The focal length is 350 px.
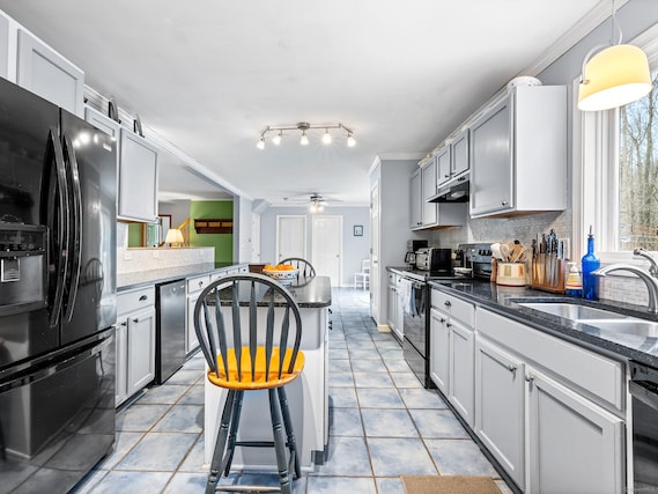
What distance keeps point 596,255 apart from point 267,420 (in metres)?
1.93

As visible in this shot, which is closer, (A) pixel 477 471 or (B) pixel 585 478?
(B) pixel 585 478

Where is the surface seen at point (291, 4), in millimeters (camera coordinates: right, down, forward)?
(-188, -1219, 1734)

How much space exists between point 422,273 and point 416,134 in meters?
1.55

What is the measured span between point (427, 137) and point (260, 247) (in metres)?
6.50

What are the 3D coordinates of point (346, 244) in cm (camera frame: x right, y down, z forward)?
(47, -6, 964)

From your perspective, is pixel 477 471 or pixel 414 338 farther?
pixel 414 338

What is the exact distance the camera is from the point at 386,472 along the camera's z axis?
5.71 feet

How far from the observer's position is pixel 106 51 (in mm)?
2094

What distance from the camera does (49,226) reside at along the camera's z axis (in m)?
1.29

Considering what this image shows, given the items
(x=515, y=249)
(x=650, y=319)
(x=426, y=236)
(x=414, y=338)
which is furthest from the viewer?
(x=426, y=236)

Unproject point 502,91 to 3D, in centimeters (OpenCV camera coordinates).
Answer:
(135, -121, 277)

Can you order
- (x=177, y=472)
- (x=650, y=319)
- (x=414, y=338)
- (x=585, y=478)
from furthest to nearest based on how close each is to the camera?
1. (x=414, y=338)
2. (x=177, y=472)
3. (x=650, y=319)
4. (x=585, y=478)

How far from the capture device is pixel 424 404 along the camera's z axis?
8.17ft

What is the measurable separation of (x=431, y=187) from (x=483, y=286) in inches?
62.4

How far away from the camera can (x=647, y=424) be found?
2.99 ft

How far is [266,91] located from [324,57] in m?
0.66

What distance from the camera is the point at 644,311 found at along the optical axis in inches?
58.3

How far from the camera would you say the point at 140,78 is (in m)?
2.42

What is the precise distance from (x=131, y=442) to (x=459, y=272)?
9.35ft

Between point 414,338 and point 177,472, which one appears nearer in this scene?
point 177,472

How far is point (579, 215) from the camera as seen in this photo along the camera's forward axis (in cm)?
201

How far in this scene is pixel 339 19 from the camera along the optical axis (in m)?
1.86
